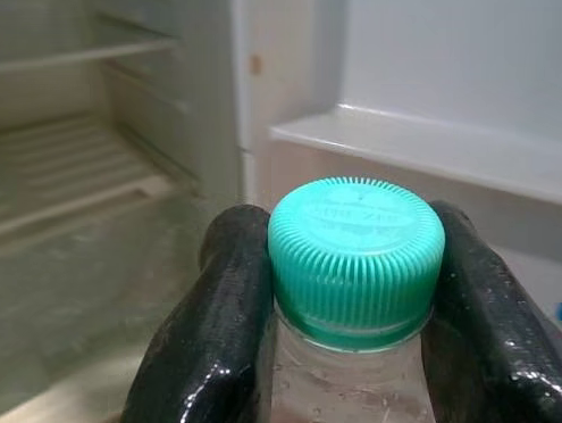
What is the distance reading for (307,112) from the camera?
0.381 meters

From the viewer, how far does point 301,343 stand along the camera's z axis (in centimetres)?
8.1

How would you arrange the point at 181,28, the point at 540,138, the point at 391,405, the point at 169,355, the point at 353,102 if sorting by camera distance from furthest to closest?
1. the point at 181,28
2. the point at 353,102
3. the point at 540,138
4. the point at 391,405
5. the point at 169,355

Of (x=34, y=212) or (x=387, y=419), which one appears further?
(x=34, y=212)

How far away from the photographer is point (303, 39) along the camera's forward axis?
360mm

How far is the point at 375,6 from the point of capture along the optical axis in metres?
0.339

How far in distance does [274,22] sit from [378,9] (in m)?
0.079

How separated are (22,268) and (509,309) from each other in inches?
21.79

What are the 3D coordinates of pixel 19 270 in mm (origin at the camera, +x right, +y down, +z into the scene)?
(-283, 64, 515)

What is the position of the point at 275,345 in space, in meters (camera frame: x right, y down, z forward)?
(-0.001, 0.023, 0.079)

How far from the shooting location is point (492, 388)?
0.190 feet

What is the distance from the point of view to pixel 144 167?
0.601 meters

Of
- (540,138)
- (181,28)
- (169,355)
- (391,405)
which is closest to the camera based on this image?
(169,355)

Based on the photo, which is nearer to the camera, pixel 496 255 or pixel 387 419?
pixel 496 255

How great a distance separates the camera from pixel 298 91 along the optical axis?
37.4 centimetres

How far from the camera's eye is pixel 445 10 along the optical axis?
31.3 centimetres

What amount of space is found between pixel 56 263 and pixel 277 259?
0.530m

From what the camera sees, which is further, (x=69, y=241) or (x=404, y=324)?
(x=69, y=241)

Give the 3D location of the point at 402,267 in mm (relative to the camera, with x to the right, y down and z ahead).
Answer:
(19, 9, 70)

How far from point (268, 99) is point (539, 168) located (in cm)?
20.2

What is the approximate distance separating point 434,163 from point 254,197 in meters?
0.156

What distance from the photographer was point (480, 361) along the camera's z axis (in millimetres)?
60
